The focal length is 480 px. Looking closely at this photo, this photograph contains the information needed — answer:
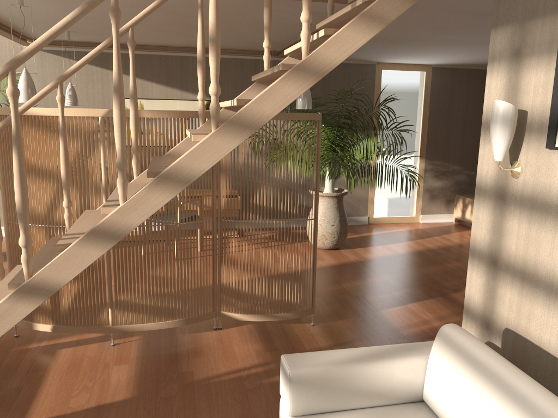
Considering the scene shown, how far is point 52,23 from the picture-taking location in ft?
15.8

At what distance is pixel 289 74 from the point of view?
223 centimetres

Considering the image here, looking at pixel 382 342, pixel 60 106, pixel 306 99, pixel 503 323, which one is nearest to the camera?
pixel 503 323

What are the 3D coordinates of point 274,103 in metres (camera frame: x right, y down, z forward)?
(-0.02, -0.49, 2.24)

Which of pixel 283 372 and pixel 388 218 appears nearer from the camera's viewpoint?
pixel 283 372

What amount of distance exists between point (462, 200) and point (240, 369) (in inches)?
211

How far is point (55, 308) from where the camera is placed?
3.36 meters

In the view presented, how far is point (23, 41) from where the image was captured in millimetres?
5534

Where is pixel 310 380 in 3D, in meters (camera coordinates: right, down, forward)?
(0.13, 0.72, 2.02)

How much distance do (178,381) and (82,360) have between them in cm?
73

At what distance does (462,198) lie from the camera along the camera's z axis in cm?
739

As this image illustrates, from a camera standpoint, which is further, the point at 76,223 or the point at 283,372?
the point at 76,223

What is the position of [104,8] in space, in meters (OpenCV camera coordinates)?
(-1.47, -1.69, 4.07)

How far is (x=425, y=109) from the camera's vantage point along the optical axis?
23.9 ft

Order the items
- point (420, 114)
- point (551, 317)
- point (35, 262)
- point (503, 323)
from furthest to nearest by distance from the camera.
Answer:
point (420, 114), point (35, 262), point (503, 323), point (551, 317)

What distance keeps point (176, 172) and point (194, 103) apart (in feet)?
15.0

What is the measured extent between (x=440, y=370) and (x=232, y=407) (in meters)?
1.24

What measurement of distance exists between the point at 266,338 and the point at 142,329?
35.3 inches

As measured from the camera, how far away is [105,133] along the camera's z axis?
6.37 m

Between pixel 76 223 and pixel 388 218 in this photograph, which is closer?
pixel 76 223

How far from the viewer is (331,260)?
553 centimetres

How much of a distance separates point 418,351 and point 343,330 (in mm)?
1574

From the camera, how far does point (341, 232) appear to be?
19.1 feet
